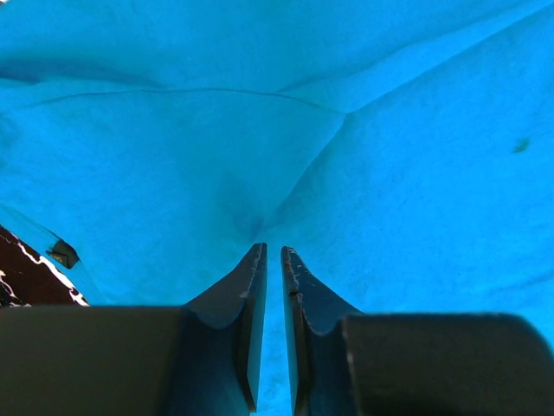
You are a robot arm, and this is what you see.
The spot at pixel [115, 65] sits 15.1 centimetres from the camera.
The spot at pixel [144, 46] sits 14.5 centimetres from the camera.
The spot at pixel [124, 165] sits 17.2 centimetres from the camera.
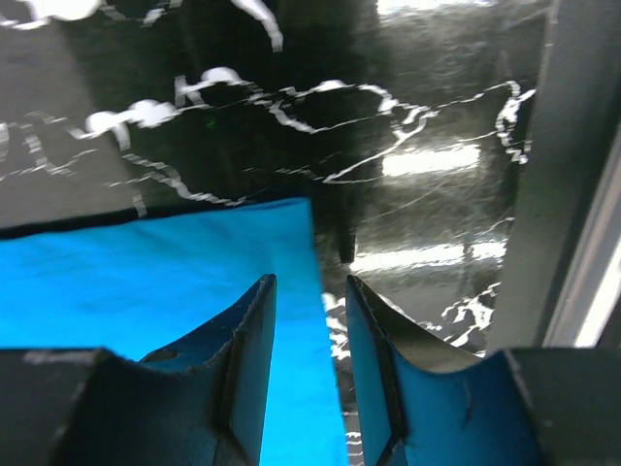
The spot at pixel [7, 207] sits 14.1 centimetres from the camera.
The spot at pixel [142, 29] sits 10.6 centimetres from the camera.
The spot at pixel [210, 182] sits 13.4 centimetres from the camera.
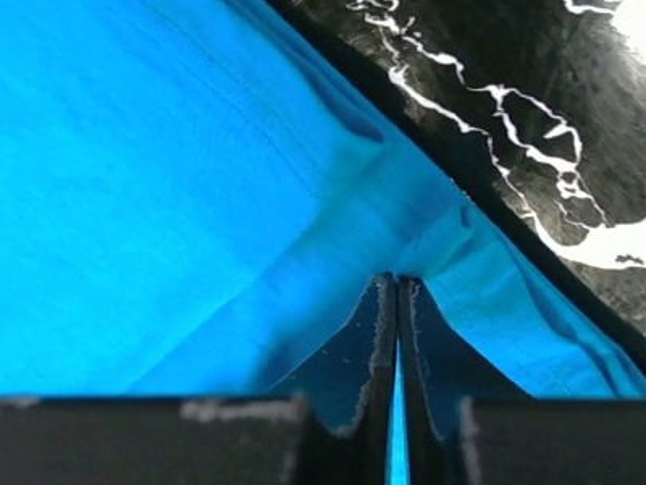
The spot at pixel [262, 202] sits 16.1 centimetres from the camera.
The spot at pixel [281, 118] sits 14.4 centimetres from the camera.
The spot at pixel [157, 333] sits 20.1 centimetres from the camera.
